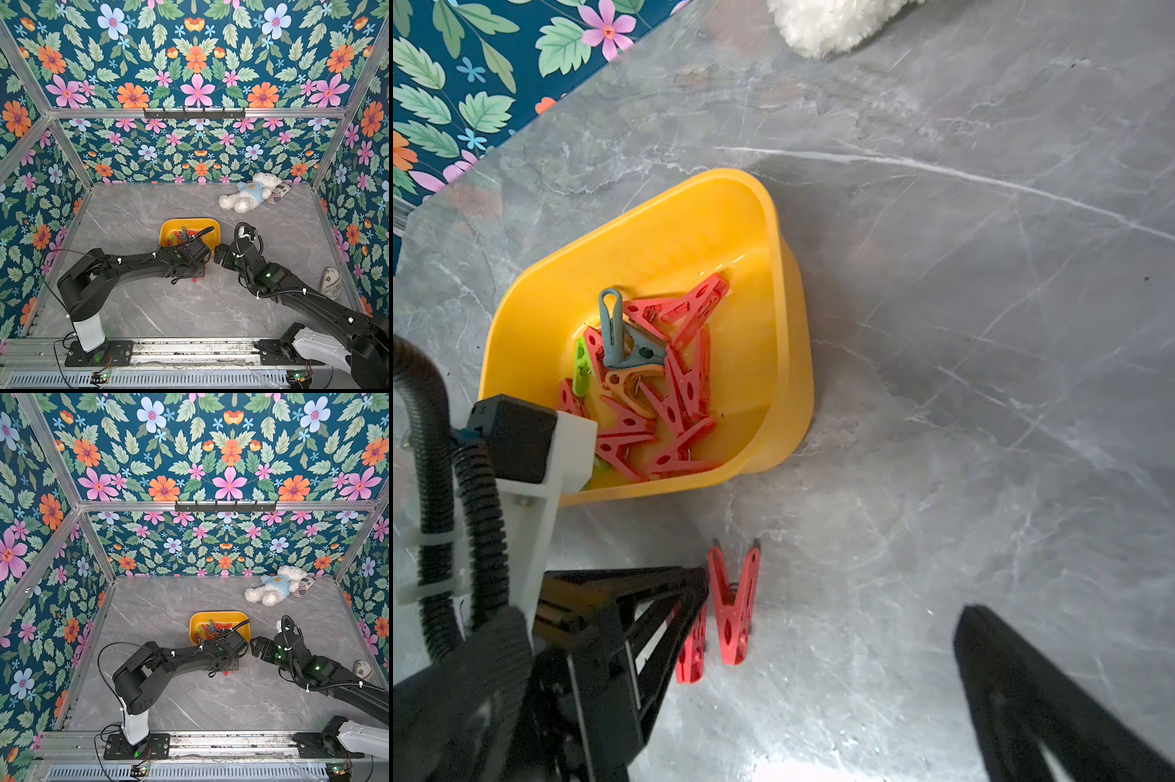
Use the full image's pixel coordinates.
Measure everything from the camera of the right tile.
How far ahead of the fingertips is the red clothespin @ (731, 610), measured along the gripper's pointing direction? 10.0 cm
